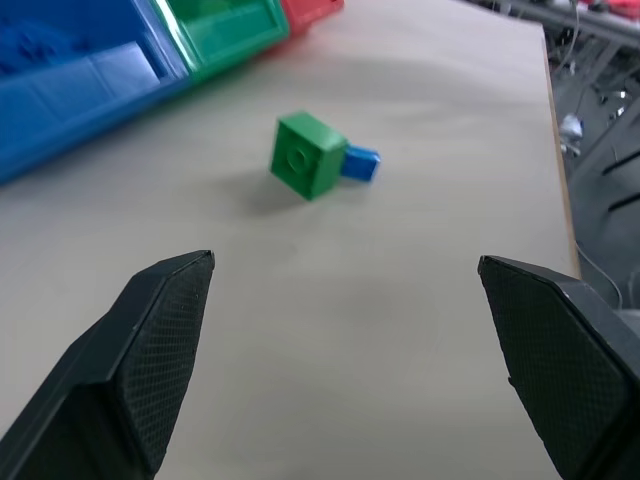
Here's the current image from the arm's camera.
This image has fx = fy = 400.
<question>Which of the red block at 303,19 or the green block at 310,149 sits with a smaller gap to the image's lower border?</question>
<answer>The green block.</answer>
<question>Picture a shutter sliding up over the image from the bottom. Which gets covered first: the red block at 303,19 or the green block at 310,149?</question>
<answer>The green block.</answer>
<question>When painting this scene from back to front, would the red block at 303,19 be painted before the green block at 310,149?</question>
<answer>Yes.</answer>
